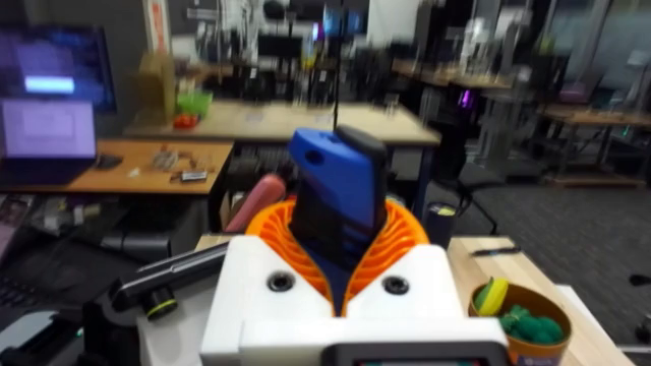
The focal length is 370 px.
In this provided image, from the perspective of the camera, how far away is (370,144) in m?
0.112

